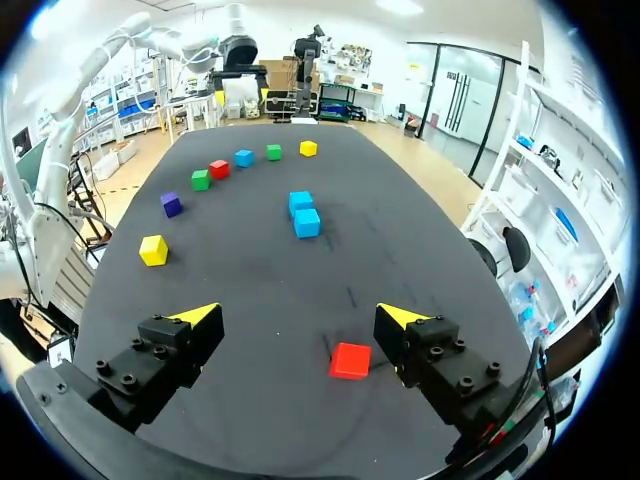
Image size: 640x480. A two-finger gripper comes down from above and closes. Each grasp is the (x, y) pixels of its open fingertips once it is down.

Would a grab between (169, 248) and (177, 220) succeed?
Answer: No

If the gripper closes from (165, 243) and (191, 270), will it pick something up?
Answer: No

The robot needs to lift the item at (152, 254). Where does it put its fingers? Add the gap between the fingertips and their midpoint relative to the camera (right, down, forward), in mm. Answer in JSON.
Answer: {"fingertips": [[141, 273], [172, 238]], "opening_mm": 73, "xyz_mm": [-210, 31, 242]}

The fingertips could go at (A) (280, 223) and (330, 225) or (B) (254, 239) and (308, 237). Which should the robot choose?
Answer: A

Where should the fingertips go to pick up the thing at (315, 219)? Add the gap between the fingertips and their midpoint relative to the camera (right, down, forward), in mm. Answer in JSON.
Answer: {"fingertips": [[288, 229], [323, 226]], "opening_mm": 53, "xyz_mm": [-1, -8, 311]}

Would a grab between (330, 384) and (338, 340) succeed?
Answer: Yes

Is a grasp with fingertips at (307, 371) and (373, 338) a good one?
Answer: Yes

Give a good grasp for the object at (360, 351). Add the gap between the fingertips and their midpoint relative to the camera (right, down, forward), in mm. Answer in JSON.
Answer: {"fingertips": [[320, 359], [371, 367]], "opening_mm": 53, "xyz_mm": [39, 128, 175]}

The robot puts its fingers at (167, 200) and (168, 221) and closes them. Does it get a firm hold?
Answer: Yes

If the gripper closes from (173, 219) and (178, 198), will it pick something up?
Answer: Yes

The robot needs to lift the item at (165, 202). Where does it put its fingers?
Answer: [[160, 213], [185, 202]]

